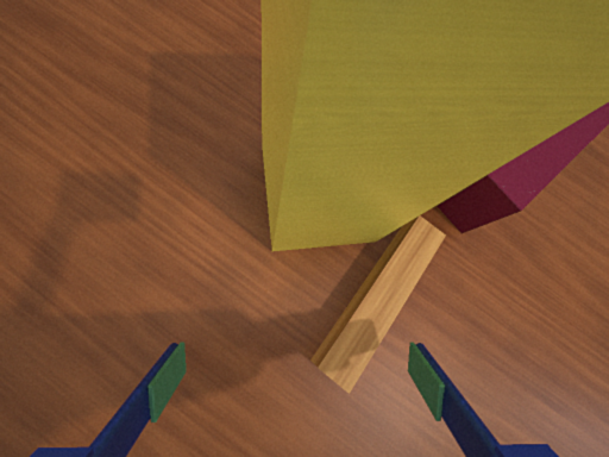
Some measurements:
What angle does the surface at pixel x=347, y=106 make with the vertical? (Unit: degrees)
0
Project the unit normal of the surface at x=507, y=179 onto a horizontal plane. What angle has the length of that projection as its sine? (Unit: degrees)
0
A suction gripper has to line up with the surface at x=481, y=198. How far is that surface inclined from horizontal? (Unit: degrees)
90
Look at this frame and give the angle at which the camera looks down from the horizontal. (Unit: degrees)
72
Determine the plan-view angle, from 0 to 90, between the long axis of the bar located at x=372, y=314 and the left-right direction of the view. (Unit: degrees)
52
